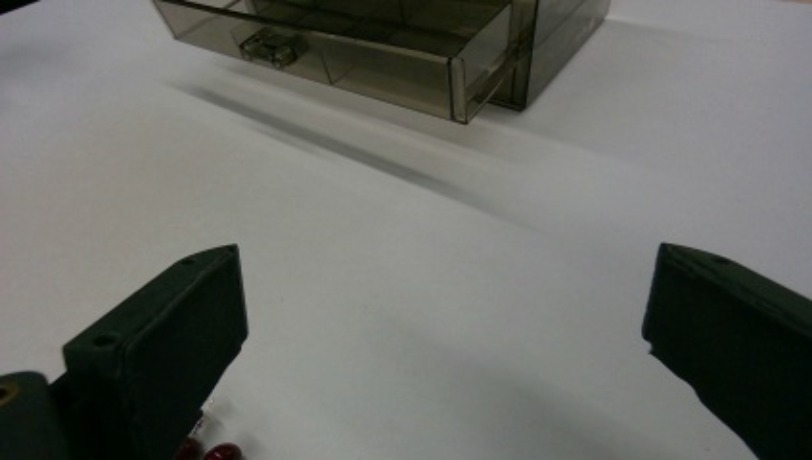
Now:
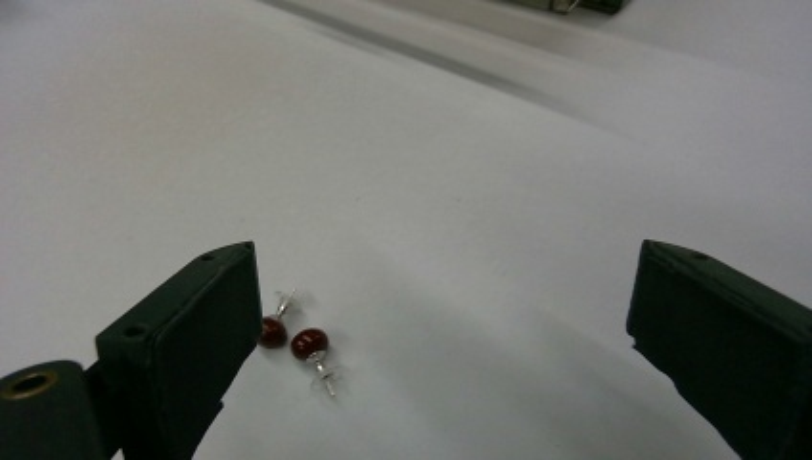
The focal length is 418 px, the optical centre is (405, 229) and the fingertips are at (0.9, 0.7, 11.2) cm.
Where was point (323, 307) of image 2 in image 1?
[242, 415]
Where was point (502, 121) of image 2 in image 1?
[421, 216]
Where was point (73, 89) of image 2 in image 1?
[12, 190]
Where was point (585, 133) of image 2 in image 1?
[495, 226]
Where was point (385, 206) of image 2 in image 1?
[309, 305]
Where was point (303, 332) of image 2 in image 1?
[216, 448]
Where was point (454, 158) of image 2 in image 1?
[375, 254]
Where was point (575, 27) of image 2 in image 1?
[487, 123]
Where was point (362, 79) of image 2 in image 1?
[294, 177]
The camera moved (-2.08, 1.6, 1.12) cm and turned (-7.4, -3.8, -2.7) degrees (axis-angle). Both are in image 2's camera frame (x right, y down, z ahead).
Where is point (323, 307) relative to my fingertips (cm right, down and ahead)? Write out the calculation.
Match in image 1: (242, 415)
Lens distortion: small
With the camera's turn undone = (242, 415) rotated by (7.4, 3.8, 2.7) degrees = (273, 344)
Parallax in x = 273 − 323 = -50 px
Pixels from centre = 273 − 405 = -132 px
Depth = (focal length × move right − pixels from centre × move ahead) ÷ parallax = (418 × (-2.08) − (-132) × 1.12) ÷ (-50) = (-869.44 − (-147.84)) ÷ (-50) = -721.6 ÷ (-50) = 14.4 cm
Right of the camera = (x − centre x) × depth ÷ focal length = (323 − 405) × 14.4 ÷ 418 = -2.8 cm
Down from the camera = (y − centre y) × depth ÷ focal length = (307 − 229) × 14.4 ÷ 418 = 2.7 cm
Offset = (right, down, depth) − fingertips = (-2.8, 2.7, 14.4) − (0.9, 0.7, 11.2) = (-3.7, 2.0, 3.2) cm
Would the fingertips close on that exact spot? no
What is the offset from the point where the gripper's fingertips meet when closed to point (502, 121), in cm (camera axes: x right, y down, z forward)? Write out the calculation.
Match in image 1: (421, 216)
Lens distortion: small
With the camera's turn undone = (421, 216) rotated by (7.4, 3.8, 2.7) degrees = (451, 163)
Parallax in x = 451 − 502 = -51 px
Pixels from centre = 451 − 405 = 46 px
Depth = (focal length × move right − pixels from centre × move ahead) ÷ parallax = (418 × (-2.08) − 46 × 1.12) ÷ (-51) = (-869.44 − 51.52) ÷ (-51) = -920.96 ÷ (-51) = 18.1 cm
Right of the camera = (x − centre x) × depth ÷ focal length = (502 − 405) × 18.1 ÷ 418 = 4.2 cm
Down from the camera = (y − centre y) × depth ÷ focal length = (121 − 229) × 18.1 ÷ 418 = -4.7 cm
Offset = (right, down, depth) − fingertips = (4.2, -4.7, 18.1) − (0.9, 0.7, 11.2) = (3.3, -5.4, 6.9) cm
Would the fingertips close on that exact spot? no
